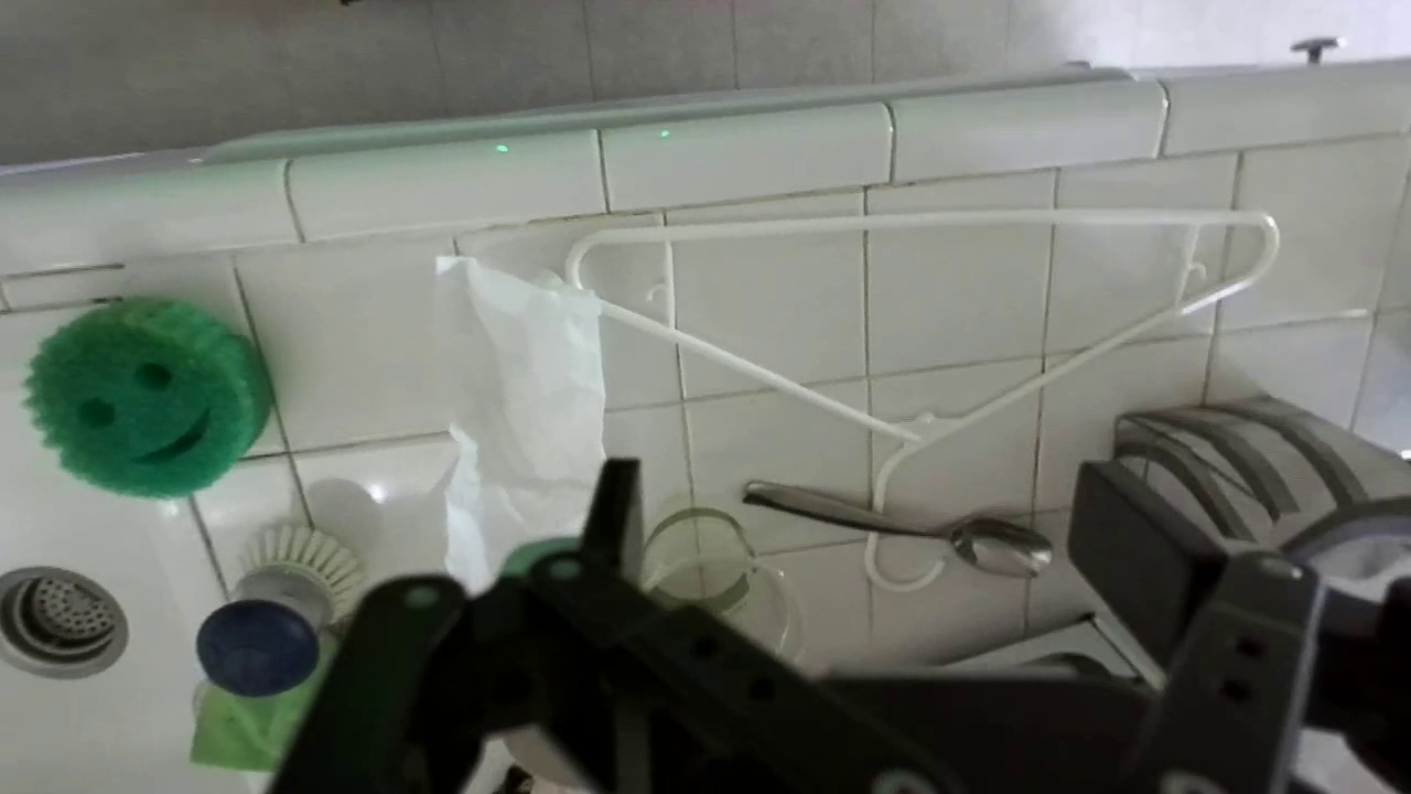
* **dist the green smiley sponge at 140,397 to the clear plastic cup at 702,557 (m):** 0.307
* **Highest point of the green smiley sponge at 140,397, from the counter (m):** 0.040
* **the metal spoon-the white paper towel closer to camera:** white paper towel
